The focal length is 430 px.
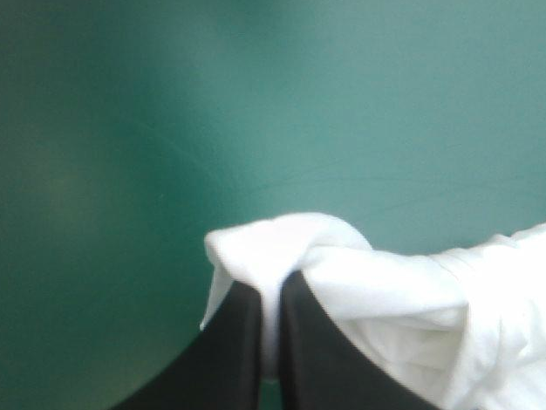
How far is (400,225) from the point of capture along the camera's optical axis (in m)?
0.281

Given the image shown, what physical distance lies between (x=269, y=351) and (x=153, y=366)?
0.198 m

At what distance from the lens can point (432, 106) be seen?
29.8 cm

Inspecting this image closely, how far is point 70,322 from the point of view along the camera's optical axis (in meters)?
0.289

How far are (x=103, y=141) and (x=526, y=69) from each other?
304 millimetres

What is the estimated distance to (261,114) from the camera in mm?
310

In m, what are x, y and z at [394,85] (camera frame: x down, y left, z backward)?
(-0.085, -0.086, -0.305)

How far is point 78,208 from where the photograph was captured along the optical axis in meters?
0.308

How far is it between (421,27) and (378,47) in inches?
1.38

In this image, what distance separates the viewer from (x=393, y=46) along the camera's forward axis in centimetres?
31.3

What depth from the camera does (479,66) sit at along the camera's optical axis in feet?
0.988

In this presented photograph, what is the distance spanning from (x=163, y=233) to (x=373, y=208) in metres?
0.143

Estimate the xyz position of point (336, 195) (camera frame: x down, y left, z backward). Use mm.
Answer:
(-6, -43, -290)

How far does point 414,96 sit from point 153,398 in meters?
0.284

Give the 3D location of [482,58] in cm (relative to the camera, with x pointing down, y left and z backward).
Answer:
(-10.3, -14.7, -30.3)

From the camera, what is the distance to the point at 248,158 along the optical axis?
0.303m

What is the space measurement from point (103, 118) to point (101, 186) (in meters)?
0.054

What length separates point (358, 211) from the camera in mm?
286
